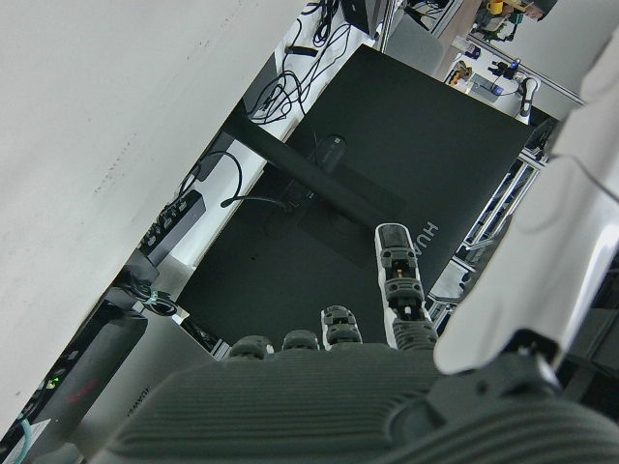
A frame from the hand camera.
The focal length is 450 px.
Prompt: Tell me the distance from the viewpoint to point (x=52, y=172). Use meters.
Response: 0.337 m

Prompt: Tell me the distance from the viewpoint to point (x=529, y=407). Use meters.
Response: 0.067 m

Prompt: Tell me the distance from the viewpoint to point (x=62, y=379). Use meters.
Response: 0.627 m

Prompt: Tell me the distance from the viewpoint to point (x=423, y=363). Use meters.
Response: 0.093 m

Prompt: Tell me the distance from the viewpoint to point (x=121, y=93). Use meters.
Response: 0.353 m

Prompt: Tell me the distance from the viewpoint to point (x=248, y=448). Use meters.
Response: 0.074 m

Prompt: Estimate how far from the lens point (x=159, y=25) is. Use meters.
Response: 0.346 m

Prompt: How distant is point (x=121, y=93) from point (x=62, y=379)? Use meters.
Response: 0.463 m

